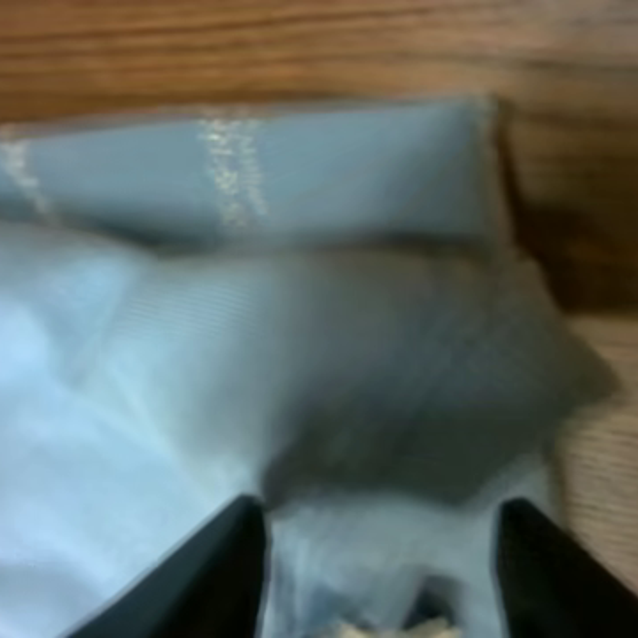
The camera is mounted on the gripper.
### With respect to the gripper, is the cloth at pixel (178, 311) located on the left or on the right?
Easy: left.

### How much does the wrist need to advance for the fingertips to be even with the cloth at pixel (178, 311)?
Close to 1.6 inches.

